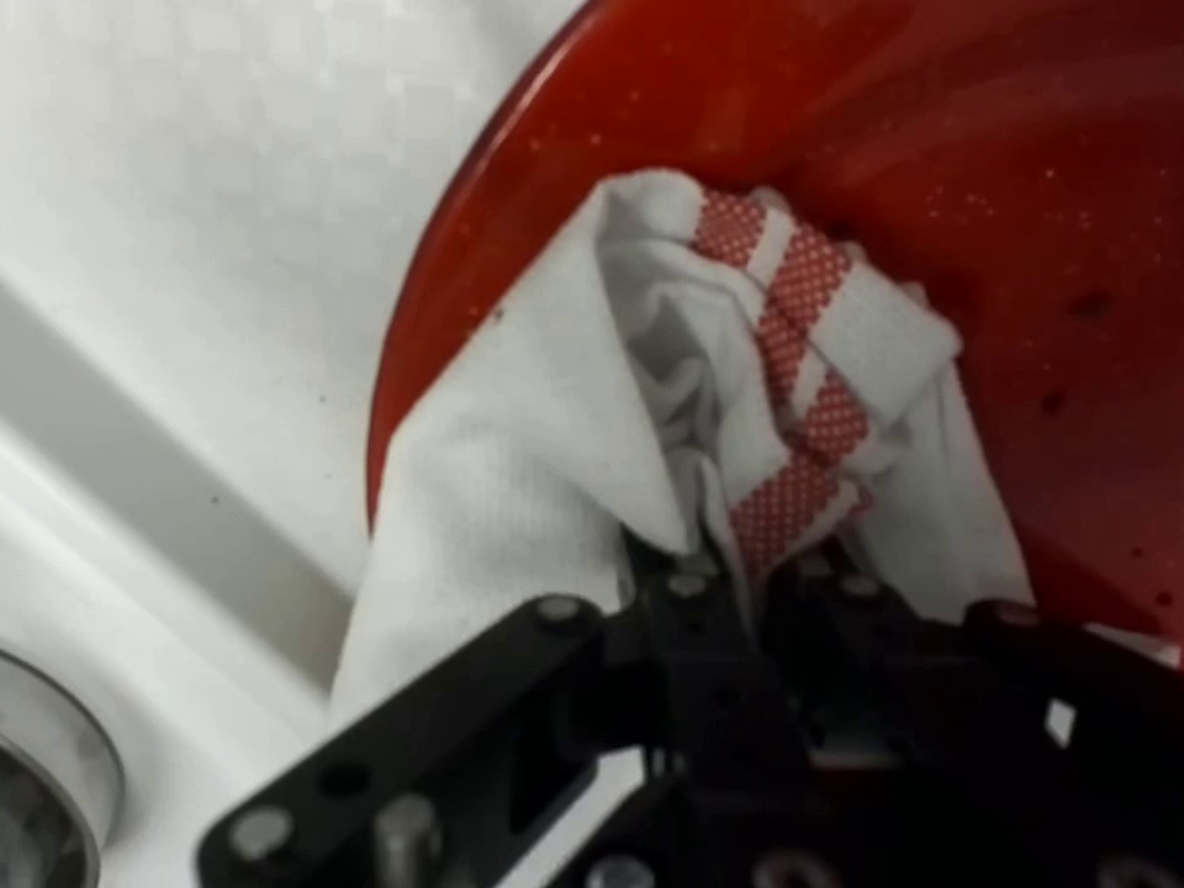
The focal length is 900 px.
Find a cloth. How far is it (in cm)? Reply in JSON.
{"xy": [699, 386], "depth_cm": 14.8}
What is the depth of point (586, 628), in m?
0.118
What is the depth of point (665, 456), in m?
0.146
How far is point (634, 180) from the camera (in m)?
0.142
